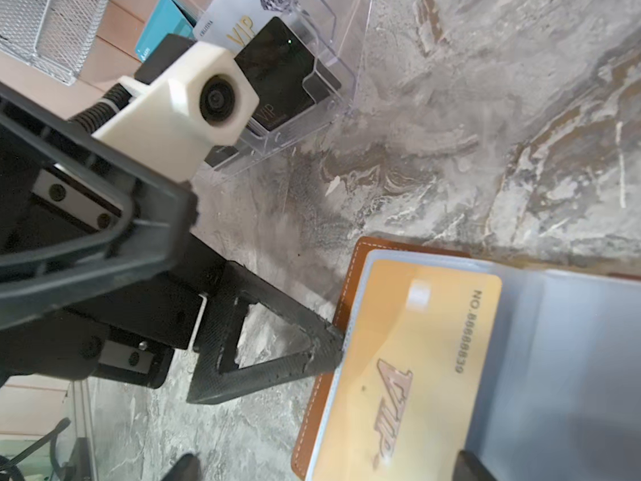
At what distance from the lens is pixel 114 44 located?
0.611m

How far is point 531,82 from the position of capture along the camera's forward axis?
14.3 cm

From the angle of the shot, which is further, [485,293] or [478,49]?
[478,49]

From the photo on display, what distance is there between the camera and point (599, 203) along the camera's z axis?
0.113 metres

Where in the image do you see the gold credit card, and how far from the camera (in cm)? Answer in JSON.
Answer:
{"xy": [403, 394], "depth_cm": 13.0}

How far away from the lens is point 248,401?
8.81 inches

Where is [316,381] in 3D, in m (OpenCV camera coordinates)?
(-0.002, 0.064, 0.183)

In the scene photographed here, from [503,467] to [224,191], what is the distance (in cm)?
30.5

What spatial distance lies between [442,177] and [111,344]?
0.154 m

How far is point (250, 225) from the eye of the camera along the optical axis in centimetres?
29.1

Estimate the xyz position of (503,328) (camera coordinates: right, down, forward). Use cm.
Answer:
(5.5, 2.5, 11.3)

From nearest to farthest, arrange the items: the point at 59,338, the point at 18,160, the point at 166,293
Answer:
the point at 18,160 < the point at 59,338 < the point at 166,293

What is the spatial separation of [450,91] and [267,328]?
6.13 inches

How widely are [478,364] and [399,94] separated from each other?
13.7cm

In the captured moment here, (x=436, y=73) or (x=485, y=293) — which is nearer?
(x=485, y=293)

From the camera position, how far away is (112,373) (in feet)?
0.535

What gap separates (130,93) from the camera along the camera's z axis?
177 mm

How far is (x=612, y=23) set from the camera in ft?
0.415
